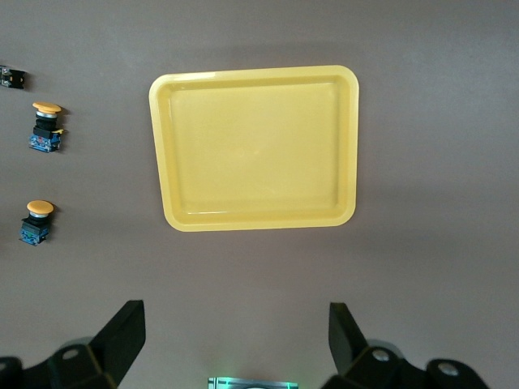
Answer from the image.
the yellow cap at pixel (44,107) observed depth: 51 centimetres.
the yellow tray real width: 33 centimetres.
the yellow tray range from camera: 54 centimetres.
